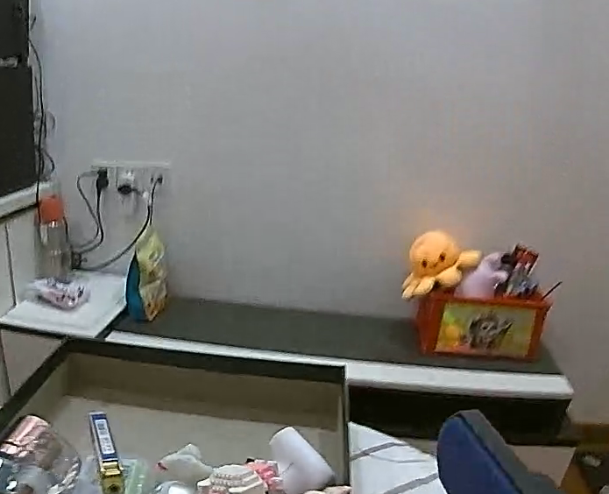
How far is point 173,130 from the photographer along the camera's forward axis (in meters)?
1.43

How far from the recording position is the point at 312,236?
1.49 metres

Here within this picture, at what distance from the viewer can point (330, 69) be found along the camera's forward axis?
53.79 inches

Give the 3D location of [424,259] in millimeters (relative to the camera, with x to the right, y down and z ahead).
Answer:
(299, 30, 1322)

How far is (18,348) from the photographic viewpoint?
121.9cm

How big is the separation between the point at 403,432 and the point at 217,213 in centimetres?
76.3

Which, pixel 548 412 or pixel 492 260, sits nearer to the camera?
pixel 548 412

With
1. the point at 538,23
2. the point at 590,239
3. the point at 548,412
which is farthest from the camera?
the point at 590,239

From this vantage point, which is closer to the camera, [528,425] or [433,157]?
[528,425]

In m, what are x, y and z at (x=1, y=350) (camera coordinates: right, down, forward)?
(-0.780, 0.272, 1.229)

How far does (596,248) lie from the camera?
1.43m

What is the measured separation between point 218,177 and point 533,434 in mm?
1064

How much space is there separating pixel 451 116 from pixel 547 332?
0.70 metres

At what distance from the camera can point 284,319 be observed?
4.800ft

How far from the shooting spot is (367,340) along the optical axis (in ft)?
4.51

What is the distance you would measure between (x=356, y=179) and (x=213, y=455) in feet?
3.56

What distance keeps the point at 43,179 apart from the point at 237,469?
1399 millimetres

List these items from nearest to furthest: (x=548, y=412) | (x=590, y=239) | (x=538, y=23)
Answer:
(x=548, y=412) < (x=538, y=23) < (x=590, y=239)

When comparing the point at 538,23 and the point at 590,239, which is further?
the point at 590,239

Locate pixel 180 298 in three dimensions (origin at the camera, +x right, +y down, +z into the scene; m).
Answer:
(-0.361, 0.150, 1.544)

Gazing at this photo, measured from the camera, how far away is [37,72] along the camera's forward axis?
140.1 cm

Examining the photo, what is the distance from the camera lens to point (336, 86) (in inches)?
54.16

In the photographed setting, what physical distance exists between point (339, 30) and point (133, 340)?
0.95 metres
